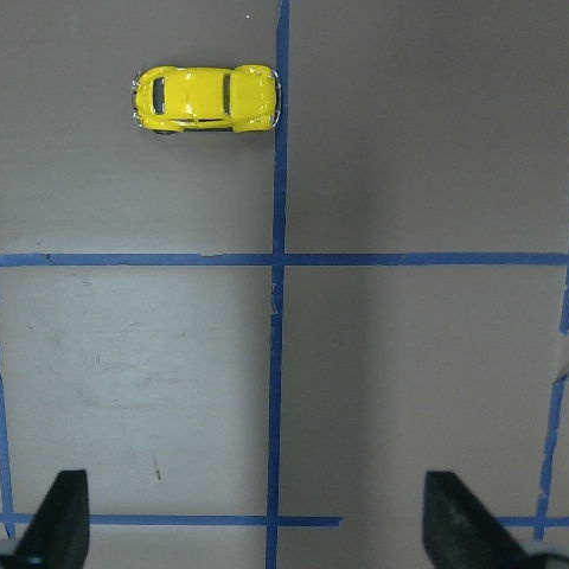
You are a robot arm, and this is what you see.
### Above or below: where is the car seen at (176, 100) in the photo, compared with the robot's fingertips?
The car seen at (176, 100) appears above the robot's fingertips in the photo.

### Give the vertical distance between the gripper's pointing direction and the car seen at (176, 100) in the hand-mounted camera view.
That's 16.9 centimeters up, gripper frame.

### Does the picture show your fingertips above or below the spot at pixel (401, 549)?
In the picture, the fingertips are above the spot at pixel (401, 549).

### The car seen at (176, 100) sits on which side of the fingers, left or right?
From what I can see, left.

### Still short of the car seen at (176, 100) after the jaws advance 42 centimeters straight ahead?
No.

